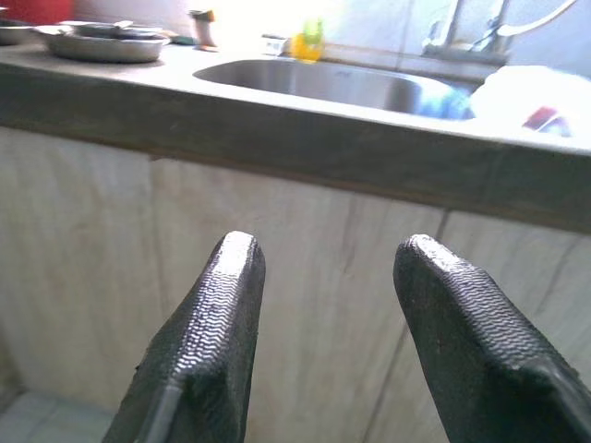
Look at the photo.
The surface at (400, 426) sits 645 millimeters from the camera.
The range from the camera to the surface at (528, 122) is 530 millimeters.
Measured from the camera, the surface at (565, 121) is 510 millimeters away.
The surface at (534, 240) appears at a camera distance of 430 millimeters.
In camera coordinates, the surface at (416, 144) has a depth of 393 millimeters.
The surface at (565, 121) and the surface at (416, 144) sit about 275 millimeters from each other.
